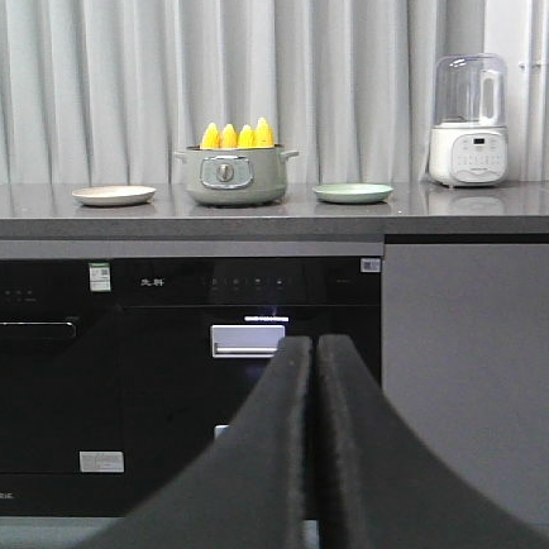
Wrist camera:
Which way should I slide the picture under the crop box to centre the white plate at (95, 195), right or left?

right

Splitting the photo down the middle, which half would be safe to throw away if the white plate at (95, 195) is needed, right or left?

right

